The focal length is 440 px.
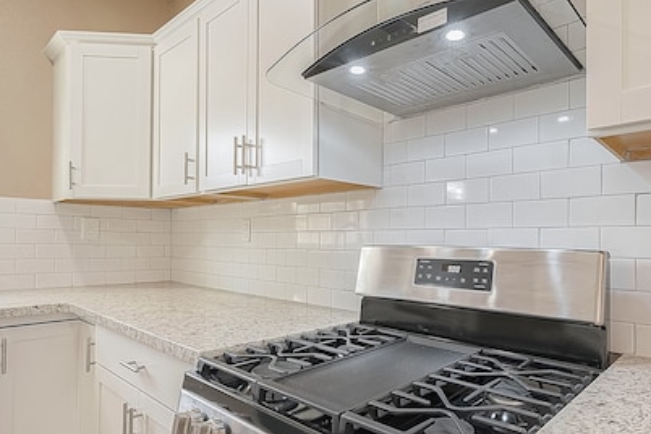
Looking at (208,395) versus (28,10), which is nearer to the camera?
(208,395)

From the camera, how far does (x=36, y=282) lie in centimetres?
273

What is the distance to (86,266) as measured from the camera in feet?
9.44

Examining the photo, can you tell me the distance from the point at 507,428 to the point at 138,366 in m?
1.26

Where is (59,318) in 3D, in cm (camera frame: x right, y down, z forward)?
(-115, 46, 218)

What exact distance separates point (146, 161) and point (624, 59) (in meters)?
2.34

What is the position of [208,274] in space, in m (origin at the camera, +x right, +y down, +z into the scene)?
(-0.66, 0.34, 2.74)

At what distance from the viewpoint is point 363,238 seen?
68.7 inches

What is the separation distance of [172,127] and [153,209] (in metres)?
0.94

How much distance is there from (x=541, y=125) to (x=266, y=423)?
1.04 meters

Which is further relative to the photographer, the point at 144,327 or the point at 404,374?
the point at 144,327

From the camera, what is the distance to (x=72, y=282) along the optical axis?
2.83m

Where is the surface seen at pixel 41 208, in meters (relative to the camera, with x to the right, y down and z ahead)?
(-1.55, -0.04, 2.79)

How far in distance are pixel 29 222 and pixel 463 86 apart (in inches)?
99.3

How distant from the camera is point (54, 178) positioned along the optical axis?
9.19 ft

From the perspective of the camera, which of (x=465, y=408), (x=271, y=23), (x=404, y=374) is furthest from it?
(x=271, y=23)

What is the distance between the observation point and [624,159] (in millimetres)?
1015

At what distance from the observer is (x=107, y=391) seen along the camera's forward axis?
1793 millimetres

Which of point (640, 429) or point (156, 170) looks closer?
point (640, 429)

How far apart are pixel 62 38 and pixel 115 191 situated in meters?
0.85

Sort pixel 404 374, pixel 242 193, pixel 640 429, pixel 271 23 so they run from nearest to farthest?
pixel 640 429 → pixel 404 374 → pixel 271 23 → pixel 242 193

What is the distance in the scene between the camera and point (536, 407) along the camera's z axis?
73 cm

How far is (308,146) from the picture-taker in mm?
1535
